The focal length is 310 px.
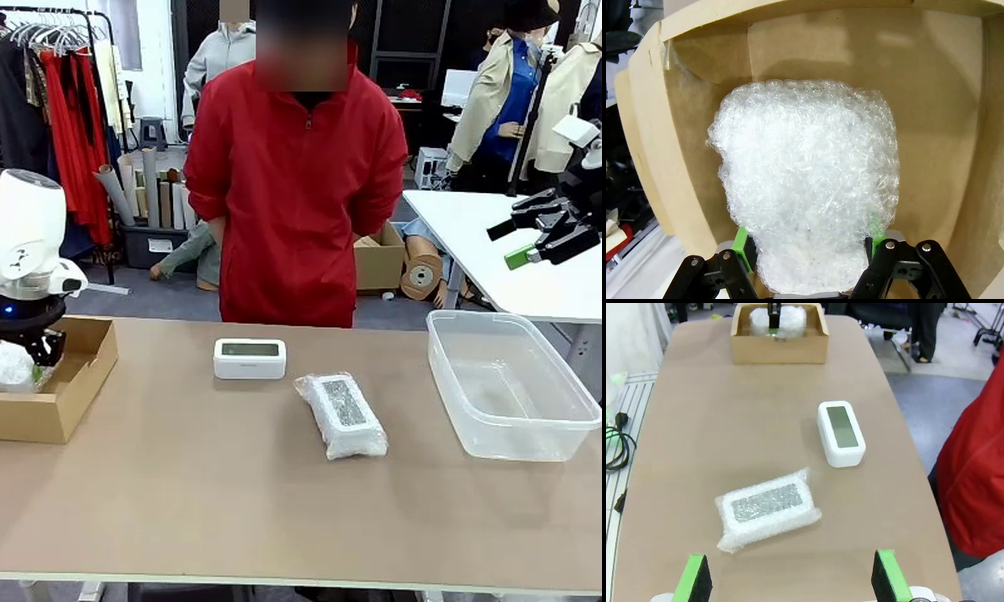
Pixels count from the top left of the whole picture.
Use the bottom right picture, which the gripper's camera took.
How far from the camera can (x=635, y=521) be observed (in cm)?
48.9

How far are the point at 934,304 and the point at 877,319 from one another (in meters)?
0.52

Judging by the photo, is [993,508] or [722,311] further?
[722,311]

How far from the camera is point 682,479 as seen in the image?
55.2 centimetres

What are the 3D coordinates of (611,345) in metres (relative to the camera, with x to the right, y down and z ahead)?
(-1.256, -0.735, 1.671)

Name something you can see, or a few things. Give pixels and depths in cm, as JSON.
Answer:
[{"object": "bare white clock", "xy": [841, 433], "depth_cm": 59.1}, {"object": "counter", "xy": [703, 433], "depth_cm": 62.4}]

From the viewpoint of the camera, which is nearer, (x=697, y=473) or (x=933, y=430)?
(x=697, y=473)

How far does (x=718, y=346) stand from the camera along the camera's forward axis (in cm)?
82.2

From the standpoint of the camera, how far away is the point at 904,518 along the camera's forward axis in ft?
1.77

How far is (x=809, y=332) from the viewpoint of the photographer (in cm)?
88.8

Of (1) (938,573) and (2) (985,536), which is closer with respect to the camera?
(1) (938,573)

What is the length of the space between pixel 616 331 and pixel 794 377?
156.1cm

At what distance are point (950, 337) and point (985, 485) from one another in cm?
288.4

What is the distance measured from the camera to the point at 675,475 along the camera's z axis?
556mm

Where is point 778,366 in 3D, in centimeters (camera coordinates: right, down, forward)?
(-6.7, -22.1, 77.7)

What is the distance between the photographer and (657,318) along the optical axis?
6.277ft

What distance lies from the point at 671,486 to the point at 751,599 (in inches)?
10.20

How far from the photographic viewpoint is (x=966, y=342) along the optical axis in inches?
112.58
